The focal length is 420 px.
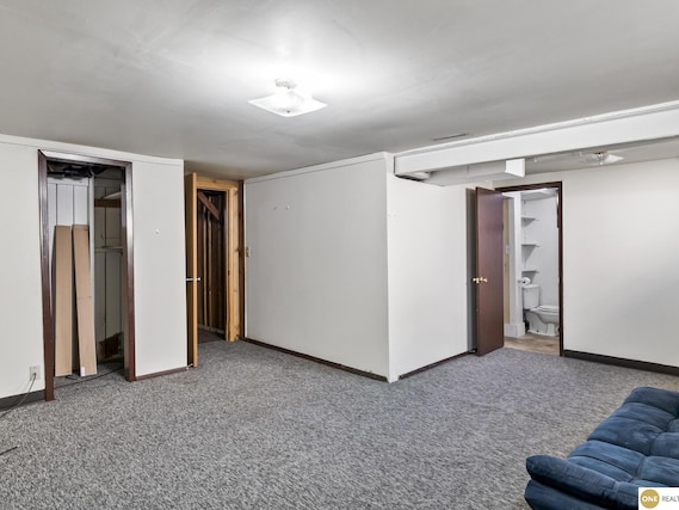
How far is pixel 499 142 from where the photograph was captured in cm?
361

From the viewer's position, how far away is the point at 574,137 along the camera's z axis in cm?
322

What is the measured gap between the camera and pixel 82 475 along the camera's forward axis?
2515mm

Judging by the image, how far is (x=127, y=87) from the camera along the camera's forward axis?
2.46m

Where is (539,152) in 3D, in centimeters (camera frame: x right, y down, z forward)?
(163, -83, 339)

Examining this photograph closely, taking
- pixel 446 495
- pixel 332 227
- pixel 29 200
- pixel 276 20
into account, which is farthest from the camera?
pixel 332 227

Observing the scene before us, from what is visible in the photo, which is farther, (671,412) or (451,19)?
(671,412)

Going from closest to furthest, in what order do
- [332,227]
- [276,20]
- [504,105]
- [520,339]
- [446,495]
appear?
[276,20]
[446,495]
[504,105]
[332,227]
[520,339]

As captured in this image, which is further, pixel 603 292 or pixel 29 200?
pixel 603 292

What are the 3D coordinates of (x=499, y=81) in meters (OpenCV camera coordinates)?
(0.93, -1.01, 2.43)

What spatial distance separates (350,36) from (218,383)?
3.48 metres

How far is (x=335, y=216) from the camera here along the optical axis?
4.70 meters

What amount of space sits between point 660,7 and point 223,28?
177cm

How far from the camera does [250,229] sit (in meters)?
5.94

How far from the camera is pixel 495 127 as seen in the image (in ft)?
11.0

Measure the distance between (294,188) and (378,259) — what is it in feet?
5.25

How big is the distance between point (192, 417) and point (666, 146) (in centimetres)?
474

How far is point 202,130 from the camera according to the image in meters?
3.40

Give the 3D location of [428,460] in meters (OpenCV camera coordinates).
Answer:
(0.57, 1.30, 2.65)

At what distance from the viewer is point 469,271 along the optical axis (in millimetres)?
5398

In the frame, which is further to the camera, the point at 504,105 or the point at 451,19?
the point at 504,105

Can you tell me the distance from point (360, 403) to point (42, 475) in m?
2.26

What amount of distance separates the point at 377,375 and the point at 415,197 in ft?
6.31
